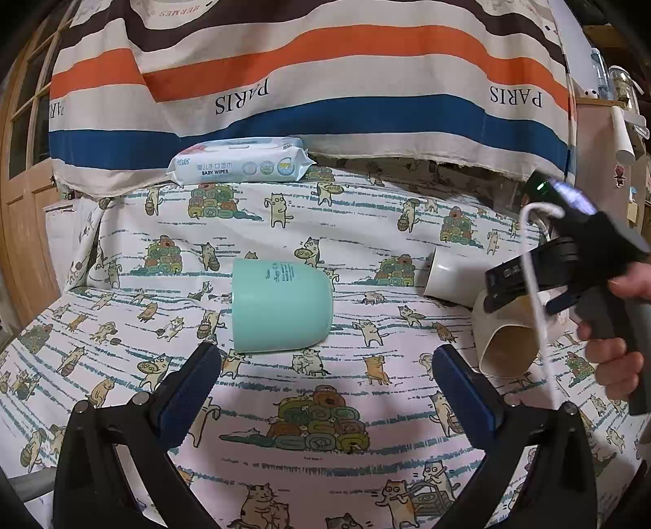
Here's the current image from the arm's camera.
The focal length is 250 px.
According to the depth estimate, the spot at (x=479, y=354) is 22.7cm from the camera.
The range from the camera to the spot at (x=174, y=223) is 33.0cm.
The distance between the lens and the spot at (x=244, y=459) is 12.9cm.
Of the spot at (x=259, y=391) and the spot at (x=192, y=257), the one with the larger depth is the spot at (x=192, y=257).
